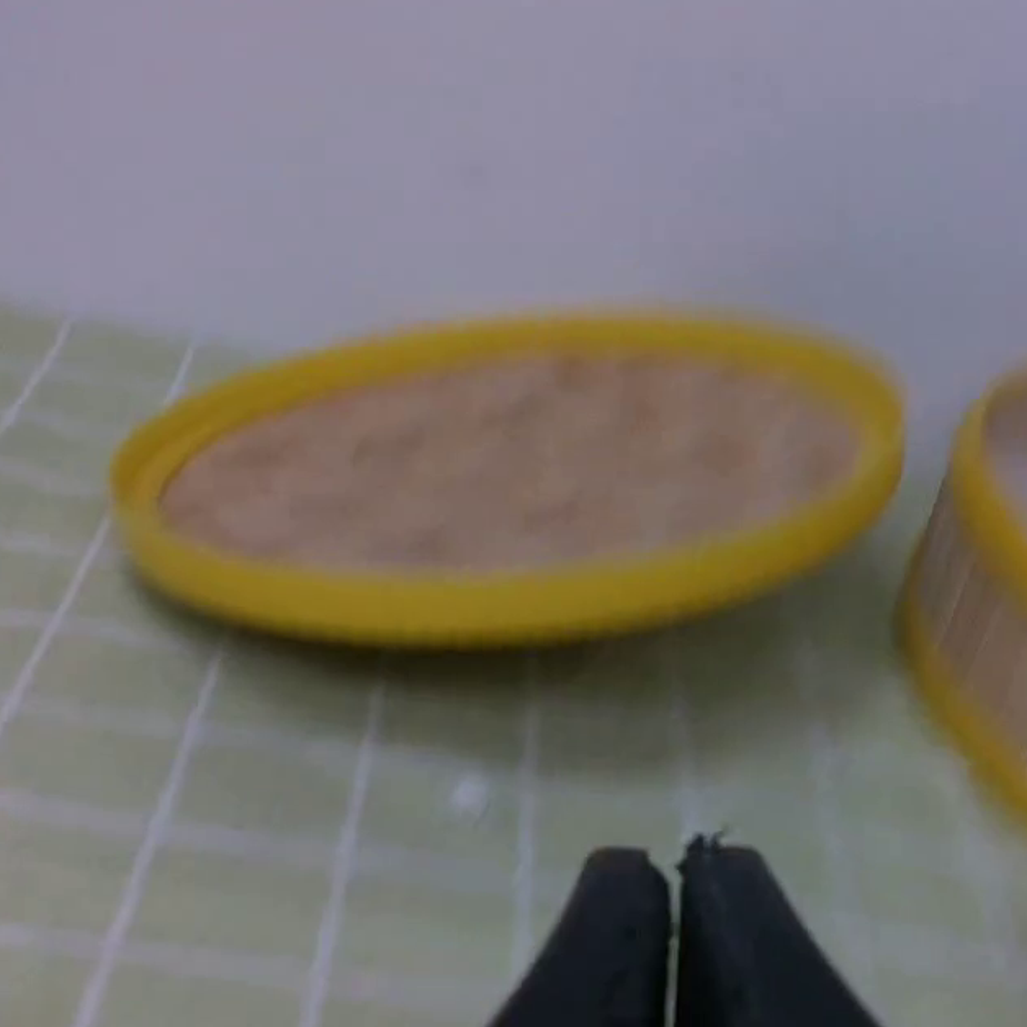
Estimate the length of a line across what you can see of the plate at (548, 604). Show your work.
Real size: about 24.6 cm
Edge pixels: (116, 509), (902, 455)
Size in the image = sqrt((902 - 116)^2 + (509 - 455)^2) = 788 px
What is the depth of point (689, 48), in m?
0.56
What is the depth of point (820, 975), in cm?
9.3
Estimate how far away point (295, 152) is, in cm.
58.2
